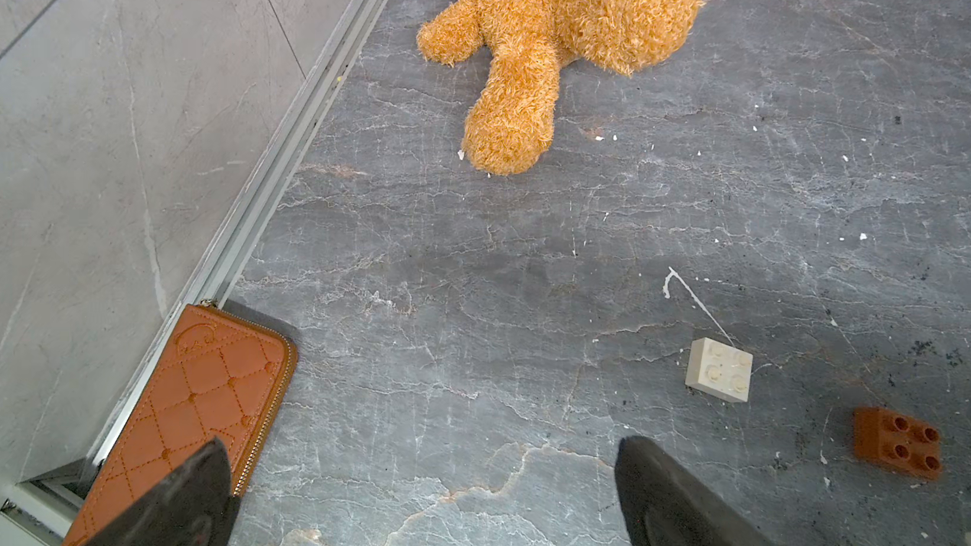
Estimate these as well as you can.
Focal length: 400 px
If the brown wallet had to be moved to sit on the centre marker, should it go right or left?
right
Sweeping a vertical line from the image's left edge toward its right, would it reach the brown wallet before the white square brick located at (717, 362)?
yes
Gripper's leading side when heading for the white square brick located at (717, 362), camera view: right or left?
right
